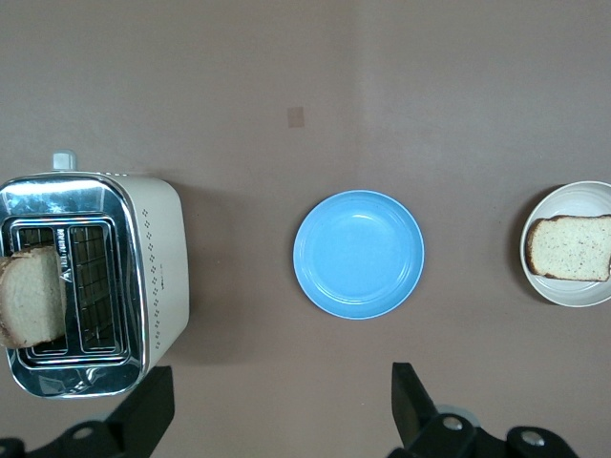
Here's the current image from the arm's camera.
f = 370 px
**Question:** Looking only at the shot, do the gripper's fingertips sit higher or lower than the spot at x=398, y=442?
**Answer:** higher

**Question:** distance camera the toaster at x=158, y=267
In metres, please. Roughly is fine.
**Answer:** 0.44 metres

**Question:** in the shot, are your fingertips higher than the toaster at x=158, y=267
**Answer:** no

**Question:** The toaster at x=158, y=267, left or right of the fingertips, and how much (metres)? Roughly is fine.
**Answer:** left 0.17 metres

